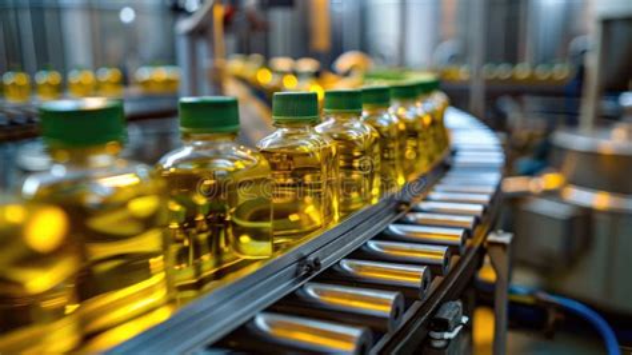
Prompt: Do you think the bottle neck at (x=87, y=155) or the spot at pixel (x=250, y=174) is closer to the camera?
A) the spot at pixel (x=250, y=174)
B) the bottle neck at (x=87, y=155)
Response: B) the bottle neck at (x=87, y=155)

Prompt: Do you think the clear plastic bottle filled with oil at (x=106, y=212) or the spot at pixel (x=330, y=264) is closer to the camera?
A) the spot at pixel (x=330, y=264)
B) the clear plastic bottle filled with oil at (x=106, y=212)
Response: B) the clear plastic bottle filled with oil at (x=106, y=212)

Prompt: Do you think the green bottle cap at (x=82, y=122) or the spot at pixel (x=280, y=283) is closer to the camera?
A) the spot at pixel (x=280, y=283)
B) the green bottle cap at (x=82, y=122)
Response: B) the green bottle cap at (x=82, y=122)

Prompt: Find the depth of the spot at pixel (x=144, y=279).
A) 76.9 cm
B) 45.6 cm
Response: B) 45.6 cm

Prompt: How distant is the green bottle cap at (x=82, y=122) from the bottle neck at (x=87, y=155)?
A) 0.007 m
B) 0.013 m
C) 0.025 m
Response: C) 0.025 m

